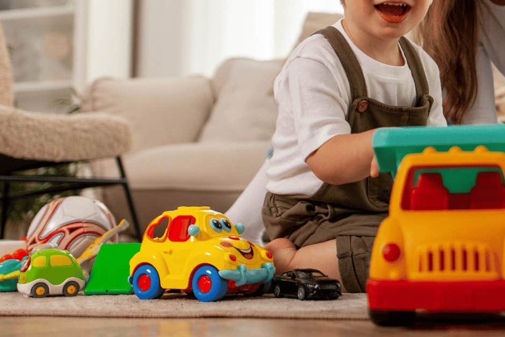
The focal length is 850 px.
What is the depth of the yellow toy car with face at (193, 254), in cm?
105.7
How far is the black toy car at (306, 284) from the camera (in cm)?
99.4
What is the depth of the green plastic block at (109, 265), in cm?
116.9
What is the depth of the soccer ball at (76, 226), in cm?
138.6
